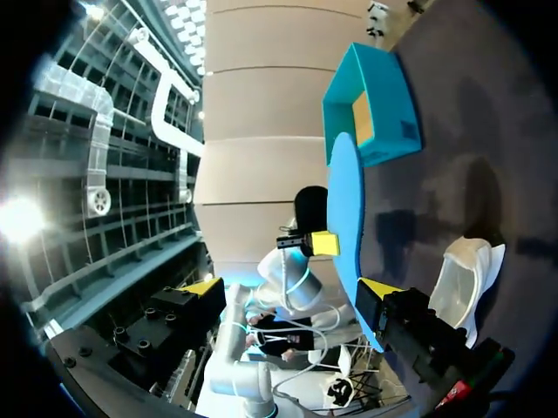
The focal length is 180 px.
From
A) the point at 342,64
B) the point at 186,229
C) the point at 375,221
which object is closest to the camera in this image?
the point at 342,64

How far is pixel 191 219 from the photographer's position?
6.051 m

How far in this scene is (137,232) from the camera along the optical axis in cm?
360.9

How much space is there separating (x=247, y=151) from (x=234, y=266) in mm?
1292

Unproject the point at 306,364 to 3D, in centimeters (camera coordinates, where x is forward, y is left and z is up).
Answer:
(222.2, -24.5, -242.4)

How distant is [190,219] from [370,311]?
7.047 metres

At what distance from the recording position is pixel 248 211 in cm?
162.6

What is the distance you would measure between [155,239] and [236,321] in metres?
5.522

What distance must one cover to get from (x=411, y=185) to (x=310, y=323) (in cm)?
163.6

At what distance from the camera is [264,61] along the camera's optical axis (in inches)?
53.21

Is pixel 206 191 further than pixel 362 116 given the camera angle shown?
Yes

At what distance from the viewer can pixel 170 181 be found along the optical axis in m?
5.107

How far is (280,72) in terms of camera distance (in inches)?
56.70

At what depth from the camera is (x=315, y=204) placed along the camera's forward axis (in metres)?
0.293

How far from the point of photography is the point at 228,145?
1.739 m

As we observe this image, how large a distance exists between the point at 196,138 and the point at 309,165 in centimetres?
525.9

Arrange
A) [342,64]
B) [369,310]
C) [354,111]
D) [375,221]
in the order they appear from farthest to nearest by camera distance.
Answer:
[354,111] → [375,221] → [342,64] → [369,310]

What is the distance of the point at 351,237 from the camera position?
0.509 ft

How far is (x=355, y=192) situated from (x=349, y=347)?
2.167 metres

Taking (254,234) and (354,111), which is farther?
(254,234)

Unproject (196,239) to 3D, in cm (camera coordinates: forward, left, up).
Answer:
(575.3, 329.4, -89.1)

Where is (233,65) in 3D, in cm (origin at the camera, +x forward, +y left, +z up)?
(133.6, 58.7, 150.8)

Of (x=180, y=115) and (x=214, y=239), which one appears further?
(x=180, y=115)
